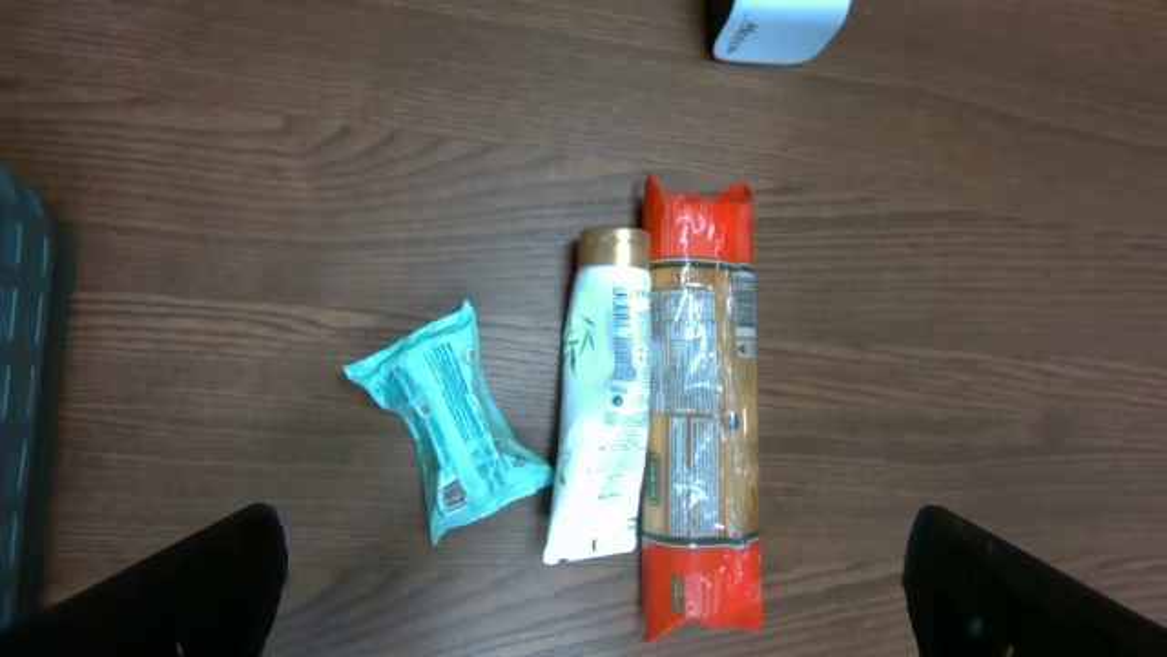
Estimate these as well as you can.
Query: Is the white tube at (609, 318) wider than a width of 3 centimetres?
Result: Yes.
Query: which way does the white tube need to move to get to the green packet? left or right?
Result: Left.
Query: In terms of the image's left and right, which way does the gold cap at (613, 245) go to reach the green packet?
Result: Left.
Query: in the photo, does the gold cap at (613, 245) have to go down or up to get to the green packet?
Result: Down.
